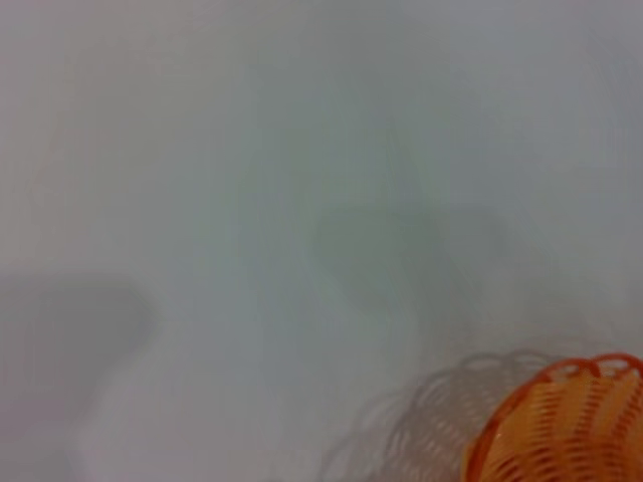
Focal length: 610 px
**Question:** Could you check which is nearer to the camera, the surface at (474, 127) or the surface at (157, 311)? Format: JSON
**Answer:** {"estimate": "surface at (157, 311)"}

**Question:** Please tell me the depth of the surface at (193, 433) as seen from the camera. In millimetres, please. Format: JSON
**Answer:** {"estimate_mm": 222}

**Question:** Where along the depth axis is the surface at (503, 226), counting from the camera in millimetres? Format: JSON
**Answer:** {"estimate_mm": 338}

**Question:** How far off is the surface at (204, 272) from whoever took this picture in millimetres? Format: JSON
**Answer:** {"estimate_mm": 247}

